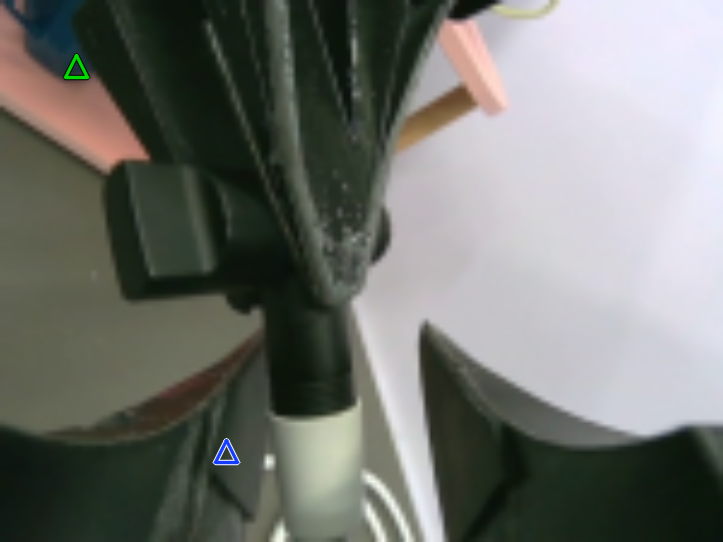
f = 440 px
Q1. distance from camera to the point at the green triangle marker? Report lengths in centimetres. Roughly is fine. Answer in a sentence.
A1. The point at the green triangle marker sits 41 cm from the camera.

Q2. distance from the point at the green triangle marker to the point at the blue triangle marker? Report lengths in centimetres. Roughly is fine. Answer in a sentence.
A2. The vector from the point at the green triangle marker to the point at the blue triangle marker has a length of 46 cm.

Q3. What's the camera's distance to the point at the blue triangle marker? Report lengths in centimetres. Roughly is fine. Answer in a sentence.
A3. From the look of it, the point at the blue triangle marker is 10 cm from the camera.

